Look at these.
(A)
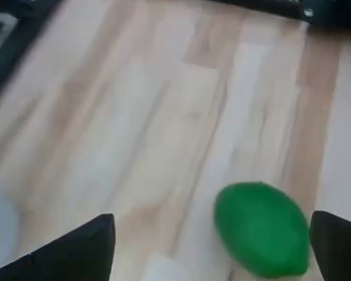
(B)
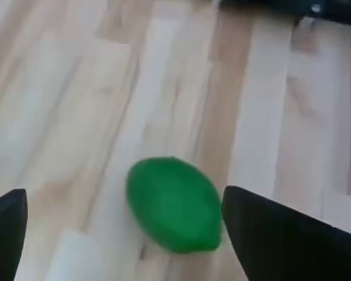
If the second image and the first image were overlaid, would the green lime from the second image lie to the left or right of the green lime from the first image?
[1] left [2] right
1
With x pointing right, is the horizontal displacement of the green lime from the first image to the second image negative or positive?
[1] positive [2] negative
2
